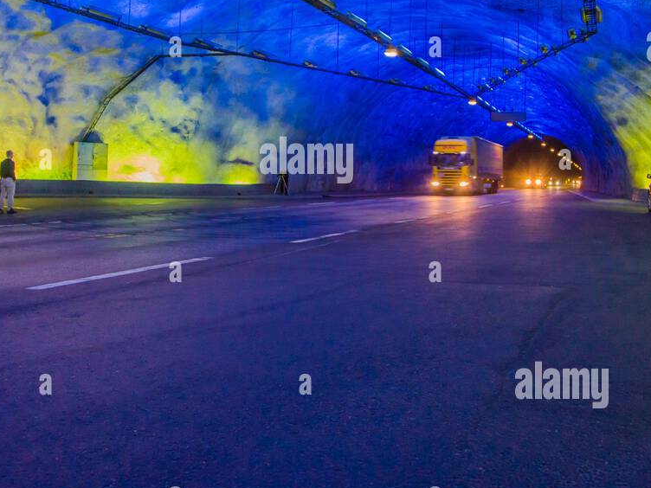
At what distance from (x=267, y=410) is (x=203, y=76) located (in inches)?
1318

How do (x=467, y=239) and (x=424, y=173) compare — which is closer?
(x=467, y=239)

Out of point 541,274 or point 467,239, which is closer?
point 541,274

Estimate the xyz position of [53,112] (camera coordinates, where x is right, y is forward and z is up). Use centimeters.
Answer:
(-1195, 3185, 579)

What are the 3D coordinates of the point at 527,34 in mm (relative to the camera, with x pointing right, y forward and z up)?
(9239, 33555, 9614)

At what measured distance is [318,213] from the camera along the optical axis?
957 inches

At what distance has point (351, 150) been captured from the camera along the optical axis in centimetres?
5183

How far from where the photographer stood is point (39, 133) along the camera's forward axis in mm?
31768

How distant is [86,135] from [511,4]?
1954 cm

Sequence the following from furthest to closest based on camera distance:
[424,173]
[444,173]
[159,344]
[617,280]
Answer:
[424,173], [444,173], [617,280], [159,344]

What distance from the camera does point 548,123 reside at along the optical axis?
2604 inches

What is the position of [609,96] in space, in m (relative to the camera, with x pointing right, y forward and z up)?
(15.02, 39.20, 7.85)

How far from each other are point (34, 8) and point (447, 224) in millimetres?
17431

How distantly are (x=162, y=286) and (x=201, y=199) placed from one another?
2732 centimetres

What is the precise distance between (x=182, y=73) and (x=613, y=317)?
3074 cm

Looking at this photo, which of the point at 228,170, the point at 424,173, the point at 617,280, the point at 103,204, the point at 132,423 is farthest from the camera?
the point at 424,173

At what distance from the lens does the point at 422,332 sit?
6.21m

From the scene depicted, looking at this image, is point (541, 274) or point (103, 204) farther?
point (103, 204)

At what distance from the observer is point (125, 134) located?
116ft

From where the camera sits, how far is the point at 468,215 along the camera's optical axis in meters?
24.1

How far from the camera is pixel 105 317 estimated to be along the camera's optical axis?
642 centimetres

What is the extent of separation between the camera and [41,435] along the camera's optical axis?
366 cm

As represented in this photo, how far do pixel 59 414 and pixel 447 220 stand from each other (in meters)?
18.1
